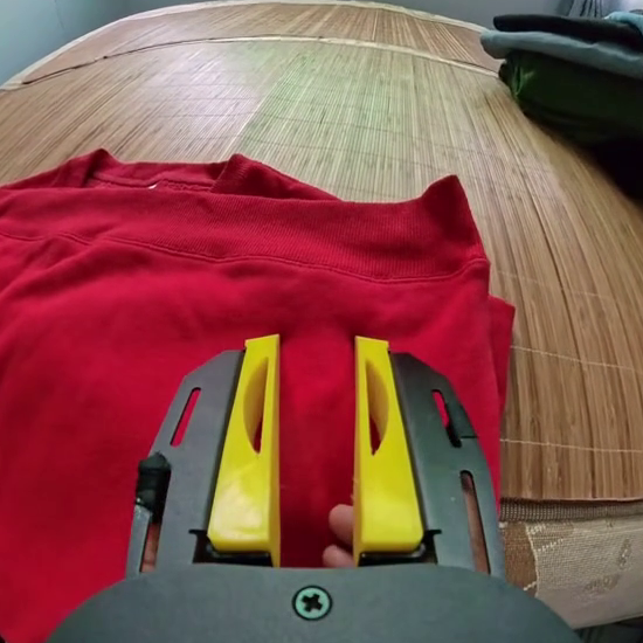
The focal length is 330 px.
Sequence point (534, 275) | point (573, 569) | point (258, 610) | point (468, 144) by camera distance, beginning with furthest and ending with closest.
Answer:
point (468, 144) → point (534, 275) → point (573, 569) → point (258, 610)

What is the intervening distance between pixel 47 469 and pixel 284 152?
1.104 ft

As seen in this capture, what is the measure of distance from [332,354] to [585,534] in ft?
0.671

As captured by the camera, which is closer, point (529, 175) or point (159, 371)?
point (159, 371)

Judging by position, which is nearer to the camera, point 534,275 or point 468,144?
point 534,275

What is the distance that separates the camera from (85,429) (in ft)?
0.478

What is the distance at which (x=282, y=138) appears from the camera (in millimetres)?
334

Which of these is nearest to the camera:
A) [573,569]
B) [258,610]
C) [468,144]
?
[258,610]

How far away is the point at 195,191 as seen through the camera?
0.868 ft

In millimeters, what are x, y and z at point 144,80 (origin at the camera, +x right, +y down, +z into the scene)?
(-317, -448, 459)

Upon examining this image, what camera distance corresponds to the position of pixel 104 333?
0.174 meters

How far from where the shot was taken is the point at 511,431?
0.580 feet

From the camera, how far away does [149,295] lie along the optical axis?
19.0cm

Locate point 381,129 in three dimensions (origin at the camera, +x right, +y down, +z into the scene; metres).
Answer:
(0.071, -0.231, 0.354)

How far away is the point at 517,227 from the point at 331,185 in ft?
0.596

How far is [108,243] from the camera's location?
209mm

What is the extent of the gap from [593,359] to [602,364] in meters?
0.010

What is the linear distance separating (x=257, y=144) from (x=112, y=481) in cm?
33.4

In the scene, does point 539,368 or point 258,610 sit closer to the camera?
point 258,610

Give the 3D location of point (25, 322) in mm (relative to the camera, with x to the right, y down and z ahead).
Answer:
(-199, -5, 167)

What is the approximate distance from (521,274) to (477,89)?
1.510 ft

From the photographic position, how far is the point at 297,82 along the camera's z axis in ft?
1.390

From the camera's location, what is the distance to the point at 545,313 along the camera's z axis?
0.742 feet
